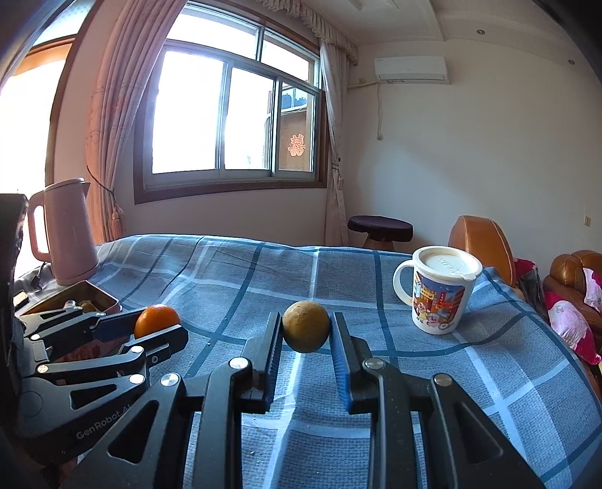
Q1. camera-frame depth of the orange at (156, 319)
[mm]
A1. Its depth is about 132 millimeters.

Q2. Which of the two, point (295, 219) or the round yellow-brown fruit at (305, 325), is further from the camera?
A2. Farther: point (295, 219)

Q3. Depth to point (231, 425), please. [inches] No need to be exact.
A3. That's 2 inches.

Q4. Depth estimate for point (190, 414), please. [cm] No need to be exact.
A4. Around 6 centimeters.

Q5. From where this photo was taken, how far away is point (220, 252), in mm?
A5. Around 403 millimeters.

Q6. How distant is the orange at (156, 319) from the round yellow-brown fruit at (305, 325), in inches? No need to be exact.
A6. Straight line: 4 inches.

